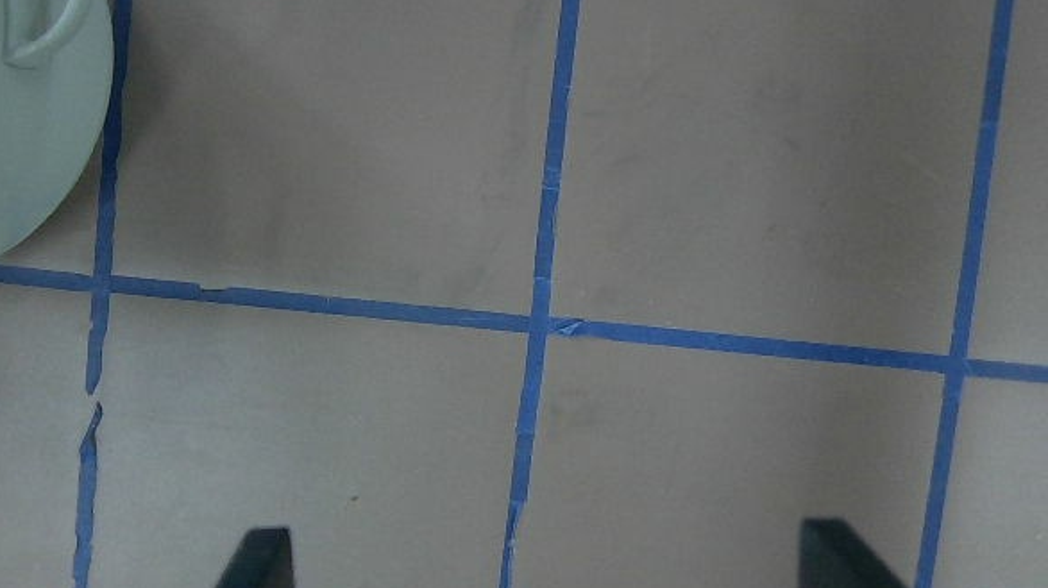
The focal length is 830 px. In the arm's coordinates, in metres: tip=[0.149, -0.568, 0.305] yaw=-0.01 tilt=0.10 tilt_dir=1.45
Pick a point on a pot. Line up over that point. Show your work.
Pot: pixel (8, 49)
Spot straight below the gripper: (500, 343)
Gap right in the picture ≈ -0.197 m
Gap up in the picture ≈ 0.138 m
Picture right, in the arm's axes = (cos(yaw), sin(yaw)) = (cos(-0.01), sin(-0.01)) = (1.000, -0.010)
Picture up, in the arm's axes = (-sin(yaw), cos(yaw)) = (0.010, 1.000)
Move = gap right × picture right + gap up × picture up = -0.197 × (1.000, -0.010) + 0.138 × (0.010, 1.000) = (-0.196, 0.140) m
Target = tip + move = (0.149, -0.568) + (-0.196, 0.140) = (-0.047, -0.428) m
Distance to move = √((-0.196)² + 0.140²) = 0.241 m
Lined up to begin with (within 0.02 m)? 0.241 ≥ 0.02, so no
